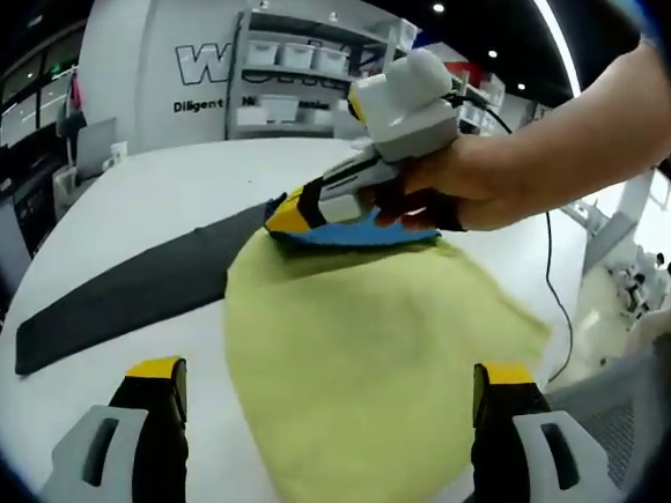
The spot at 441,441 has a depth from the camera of 131 mm.
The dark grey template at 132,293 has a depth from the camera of 196 mm.
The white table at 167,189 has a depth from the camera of 425 mm.
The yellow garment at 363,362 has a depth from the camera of 188 mm.
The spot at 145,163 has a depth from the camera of 596 mm.
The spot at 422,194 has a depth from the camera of 206 mm.
